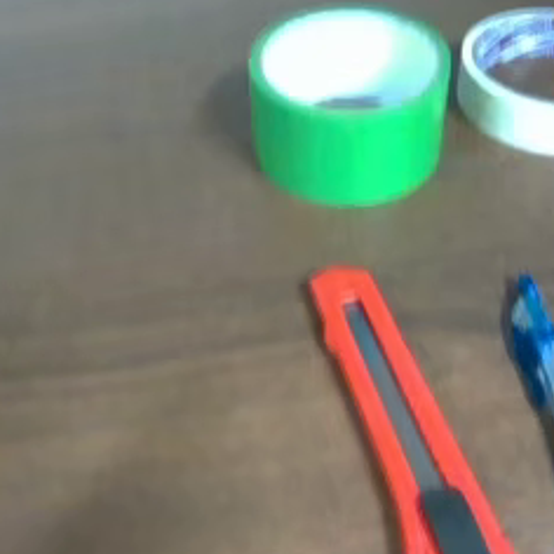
Operator: What's the camera depth reading for the green tape roll? (in inches) Answer in JSON.
Robot: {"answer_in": 15.1}
Operator: How wide is the green tape roll, for grasping purposes? (in inches) Answer in JSON.
Robot: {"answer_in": 3.2}
Operator: How much distance separates the camera from the blue pen? (in inches) Answer in JSON.
Robot: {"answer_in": 10.5}
Operator: depth of the red box cutter
(in inches) Answer in JSON.
Robot: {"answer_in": 8.4}
